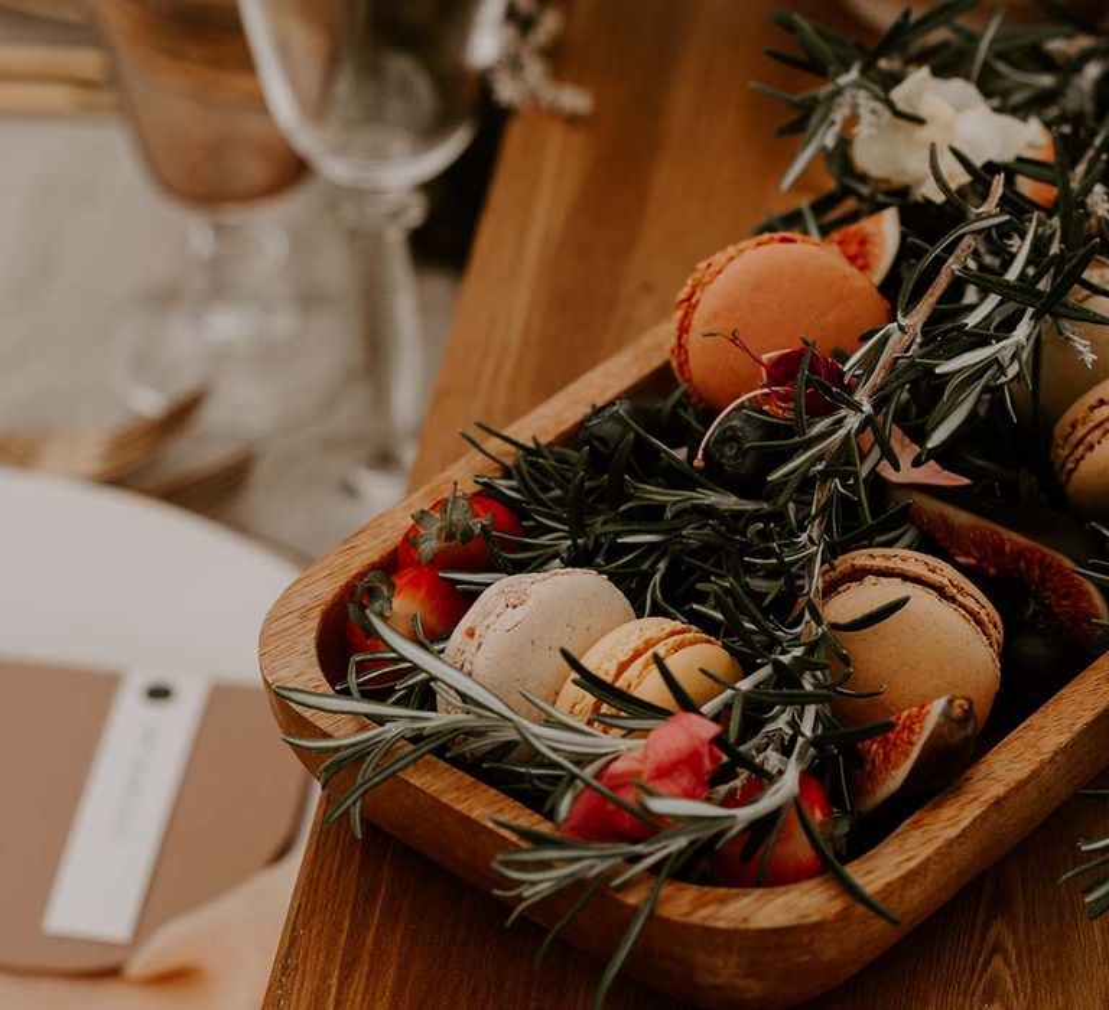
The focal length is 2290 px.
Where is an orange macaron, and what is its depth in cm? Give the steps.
Location: (766, 312)
Opposite edges: (670, 352), (864, 274)
Span in the image = sqrt((864 - 670)^2 + (352 - 274)^2) = 209 px
Real span ≈ 4.9 cm
Depth = focal length * real span / span in the image = 2290 * 4.9 / 209 = 53.7 cm
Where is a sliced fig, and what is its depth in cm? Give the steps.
Location: (1018, 554)
Opposite edges: (897, 488), (1108, 609)
Span in the image = sqrt((1108 - 897)^2 + (609 - 488)^2) = 243 px
Real span ≈ 5.5 cm
Depth = focal length * real span / span in the image = 2290 * 5.5 / 243 = 51.8 cm
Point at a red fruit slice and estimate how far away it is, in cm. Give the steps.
Location: (916, 753)
Opposite edges: (852, 800), (973, 710)
Span in the image = sqrt((973 - 852)^2 + (800 - 710)^2) = 151 px
Real span ≈ 3.1 cm
Depth = focal length * real span / span in the image = 2290 * 3.1 / 151 = 47.0 cm
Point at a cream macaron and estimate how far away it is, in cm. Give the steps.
Location: (643, 670)
Opposite edges: (559, 693), (727, 651)
Span in the image = sqrt((727 - 559)^2 + (693 - 651)^2) = 173 px
Real span ≈ 3.6 cm
Depth = focal length * real span / span in the image = 2290 * 3.6 / 173 = 47.7 cm
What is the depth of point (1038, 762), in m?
0.48
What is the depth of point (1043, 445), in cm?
54.9
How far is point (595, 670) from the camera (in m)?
0.48
